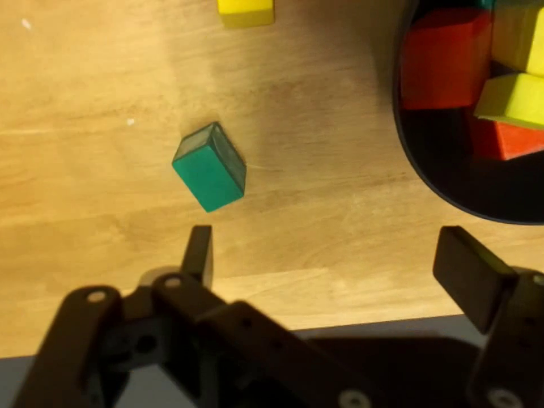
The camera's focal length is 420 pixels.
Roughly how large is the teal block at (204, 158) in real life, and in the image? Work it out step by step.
True size ≈ 4.9 cm
Edges: (189, 135), (232, 201)
Size in pixels = sqrt((232 - 189)^2 + (201 - 135)^2) = 79 px
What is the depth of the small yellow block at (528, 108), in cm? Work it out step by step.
True size ≈ 2.1 cm
Edges: (525, 127), (535, 76)
Size in pixels = sqrt((535 - 525)^2 + (127 - 76)^2) = 52 px
Depth = focal length * true size / size in pixels = 420 * 2.1 / 52 = 17.0 cm
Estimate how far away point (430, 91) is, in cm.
20.4
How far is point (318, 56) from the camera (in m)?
0.24
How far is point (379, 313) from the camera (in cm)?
35.5
